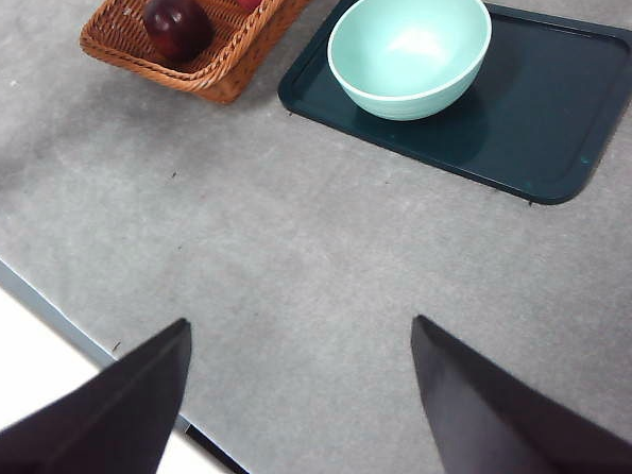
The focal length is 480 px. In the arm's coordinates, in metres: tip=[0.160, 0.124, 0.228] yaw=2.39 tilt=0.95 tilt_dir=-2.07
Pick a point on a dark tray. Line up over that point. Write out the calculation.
Dark tray: pixel (529, 131)
Where the gripper would land: (410, 435)
Error right in the image ≈ 0.111 m
Error up in the image ≈ 0.204 m
Image right, in the arm's axes = (cos(yaw), sin(yaw)) = (cos(2.39), sin(2.39)) = (-0.731, 0.683)
Image up, in the arm's axes = (-sin(yaw), cos(yaw)) = (-0.683, -0.731)
Move = error right * image right + error up * image up = 0.111 * (-0.731, 0.683) + 0.204 * (-0.683, -0.731) = (-0.220, -0.073) m
New position = tip + move = (0.160, 0.124) + (-0.220, -0.073) = (-0.060, 0.051) m
Length of the move = sqrt((-0.220)^2 + (-0.073)^2) = 0.232 m
Already lined up (within 0.02 m)? 0.232 >= 0.02, so no
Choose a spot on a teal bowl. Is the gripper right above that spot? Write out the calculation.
Teal bowl: pixel (406, 49)
Where the gripper would land: (410, 435)
Error right in the image ≈ 0.033 m
Error up in the image ≈ 0.303 m
Image right, in the arm's axes = (cos(yaw), sin(yaw)) = (cos(2.39), sin(2.39)) = (-0.731, 0.683)
Image up, in the arm's axes = (-sin(yaw), cos(yaw)) = (-0.683, -0.731)
Move = error right * image right + error up * image up = 0.033 * (-0.731, 0.683) + 0.303 * (-0.683, -0.731) = (-0.231, -0.199) m
New position = tip + move = (0.160, 0.124) + (-0.231, -0.199) = (-0.071, -0.075) m
Length of the move = sqrt((-0.231)^2 + (-0.199)^2) = 0.305 m
Lined up (within 0.02 m)? 0.305 >= 0.02, so no
